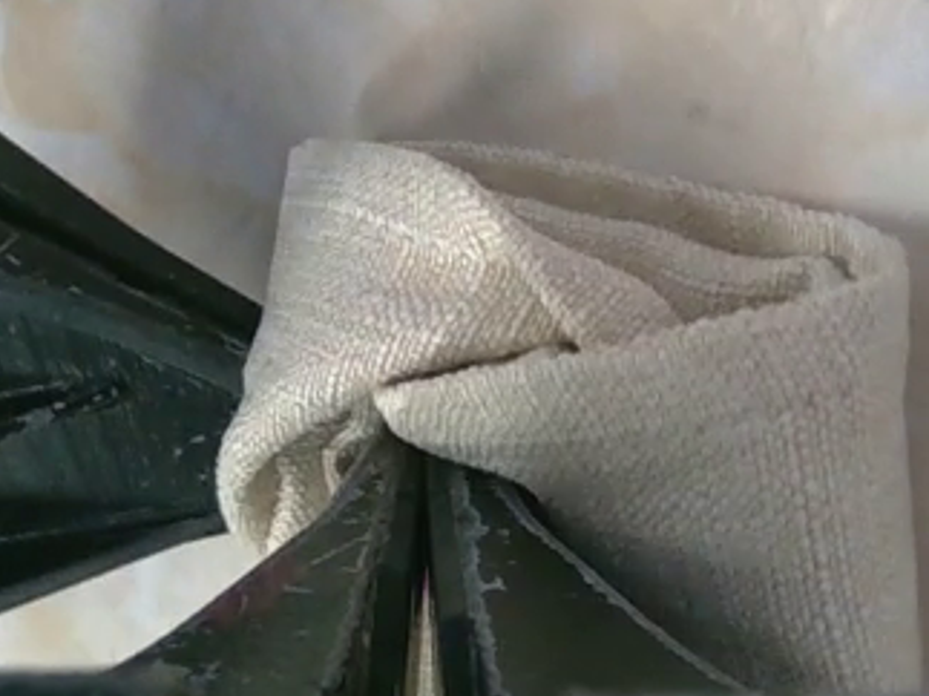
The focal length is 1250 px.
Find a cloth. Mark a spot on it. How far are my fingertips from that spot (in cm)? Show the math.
Where the fingertips would meet: pixel (425, 436), depth ≈ 14.9 cm
Cloth: pixel (622, 335), depth ≈ 11.6 cm
Forward = object depth − fingertip depth = 11.6 − 14.9 = -3.3 cm
Right of the fingertips ≈ 1.9 cm
Down from the fingertips ≈ -1.4 cm
Distance = √(forward² + right² + down²) = √((-3.3)² + 1.9² + (-1.4)²) = 4.1 cm
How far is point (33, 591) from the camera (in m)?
0.157
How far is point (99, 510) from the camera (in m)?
0.157
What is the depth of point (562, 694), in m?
0.072
